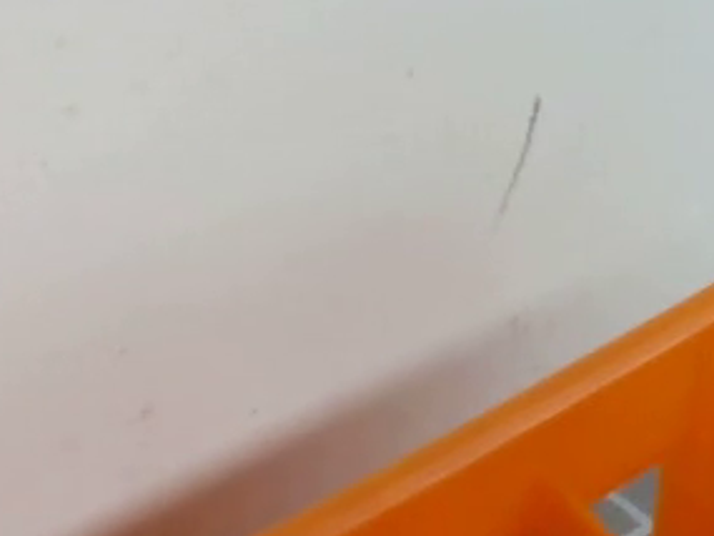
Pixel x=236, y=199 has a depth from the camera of 263 mm.
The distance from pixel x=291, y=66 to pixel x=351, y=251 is 47 mm.
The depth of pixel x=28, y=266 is 246 mm.
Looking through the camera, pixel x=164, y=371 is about 279 mm away.
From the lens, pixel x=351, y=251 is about 290 mm away.
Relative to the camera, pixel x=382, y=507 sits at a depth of 228 mm.
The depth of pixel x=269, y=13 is 247 mm.
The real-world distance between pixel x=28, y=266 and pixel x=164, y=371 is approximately 42 mm.
